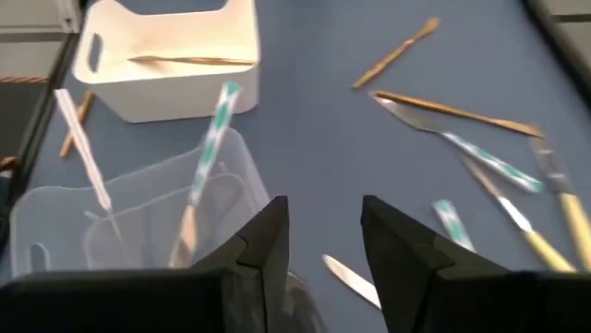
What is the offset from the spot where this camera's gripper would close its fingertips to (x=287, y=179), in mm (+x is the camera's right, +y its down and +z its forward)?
(-18, -2, 248)

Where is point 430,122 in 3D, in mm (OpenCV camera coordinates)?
(182, -57, 397)

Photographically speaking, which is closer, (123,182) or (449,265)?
(449,265)

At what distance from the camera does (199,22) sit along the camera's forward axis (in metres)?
0.413

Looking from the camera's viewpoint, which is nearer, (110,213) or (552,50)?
(110,213)

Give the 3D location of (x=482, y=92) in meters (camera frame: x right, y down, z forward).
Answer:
(0.268, -0.103, 0.424)

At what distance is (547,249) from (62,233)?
1.616 feet

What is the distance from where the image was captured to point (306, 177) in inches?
14.16

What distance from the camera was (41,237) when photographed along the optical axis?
0.256 m

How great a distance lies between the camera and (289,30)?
0.476 m

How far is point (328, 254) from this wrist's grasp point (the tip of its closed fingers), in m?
0.224

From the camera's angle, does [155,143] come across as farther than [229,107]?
Yes

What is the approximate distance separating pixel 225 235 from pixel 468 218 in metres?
0.273

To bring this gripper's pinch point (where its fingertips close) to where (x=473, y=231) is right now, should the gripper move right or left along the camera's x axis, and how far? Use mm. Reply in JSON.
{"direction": "right", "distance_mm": 190}

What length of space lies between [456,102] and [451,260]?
1.358ft

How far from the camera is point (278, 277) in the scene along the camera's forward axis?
0.280 ft

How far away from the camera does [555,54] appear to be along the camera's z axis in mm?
461

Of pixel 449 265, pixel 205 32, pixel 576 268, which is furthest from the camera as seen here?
pixel 205 32

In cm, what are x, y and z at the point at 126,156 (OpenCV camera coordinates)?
(-20.4, -1.1, 36.6)

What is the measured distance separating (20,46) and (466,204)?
650mm

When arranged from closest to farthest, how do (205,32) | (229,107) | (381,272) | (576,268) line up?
(381,272)
(229,107)
(576,268)
(205,32)

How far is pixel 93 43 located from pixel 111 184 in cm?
19.9

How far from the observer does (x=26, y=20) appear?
1.529 feet

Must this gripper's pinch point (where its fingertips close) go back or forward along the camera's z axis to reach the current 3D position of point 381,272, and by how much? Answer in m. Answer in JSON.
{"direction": "back", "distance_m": 0.022}

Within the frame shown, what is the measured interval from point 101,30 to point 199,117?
16.3cm

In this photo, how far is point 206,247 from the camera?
320 millimetres

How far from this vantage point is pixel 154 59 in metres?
0.419
